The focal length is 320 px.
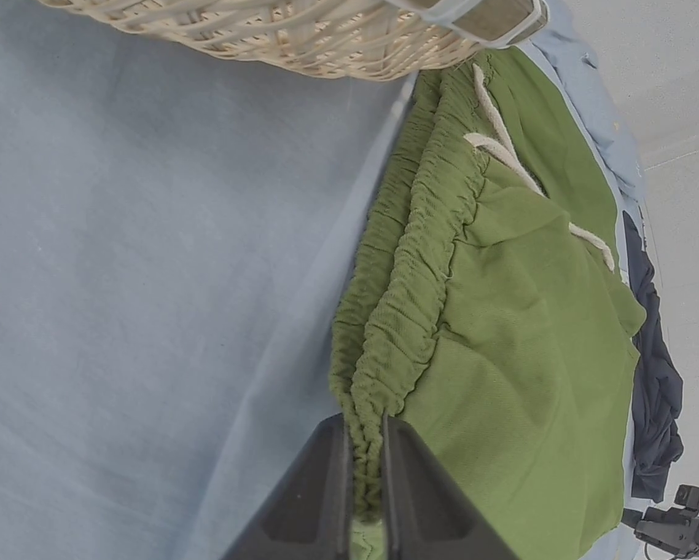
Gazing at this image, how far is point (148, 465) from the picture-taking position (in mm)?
69

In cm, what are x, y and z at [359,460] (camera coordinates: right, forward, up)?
(0.2, 8.3, -5.1)

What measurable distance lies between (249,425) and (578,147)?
0.867 ft

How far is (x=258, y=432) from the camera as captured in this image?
8.8 cm

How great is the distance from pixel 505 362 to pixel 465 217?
0.190 ft

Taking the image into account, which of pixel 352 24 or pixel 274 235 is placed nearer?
pixel 352 24

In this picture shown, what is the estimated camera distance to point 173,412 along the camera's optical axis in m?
0.076

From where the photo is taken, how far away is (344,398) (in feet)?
0.298

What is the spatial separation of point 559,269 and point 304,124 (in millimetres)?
135

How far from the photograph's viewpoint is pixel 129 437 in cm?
6.8

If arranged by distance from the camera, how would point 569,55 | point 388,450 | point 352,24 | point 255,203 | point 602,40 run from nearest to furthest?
point 352,24 < point 388,450 < point 255,203 < point 569,55 < point 602,40

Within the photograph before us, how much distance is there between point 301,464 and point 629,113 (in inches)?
79.62

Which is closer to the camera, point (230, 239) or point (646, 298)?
point (230, 239)

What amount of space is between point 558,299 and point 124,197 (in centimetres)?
17.7

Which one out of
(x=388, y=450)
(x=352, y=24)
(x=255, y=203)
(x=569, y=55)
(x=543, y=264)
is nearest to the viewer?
(x=352, y=24)

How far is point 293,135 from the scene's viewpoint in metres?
0.109

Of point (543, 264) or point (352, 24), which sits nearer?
point (352, 24)

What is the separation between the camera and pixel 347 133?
0.402 ft

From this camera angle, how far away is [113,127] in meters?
0.074

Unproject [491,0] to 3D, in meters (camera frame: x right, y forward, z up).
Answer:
(0.028, 0.045, 0.055)

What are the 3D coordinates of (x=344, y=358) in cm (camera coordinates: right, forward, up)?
(-0.1, 9.8, -2.4)

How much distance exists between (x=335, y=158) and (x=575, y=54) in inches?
28.13

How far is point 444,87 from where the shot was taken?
138 millimetres
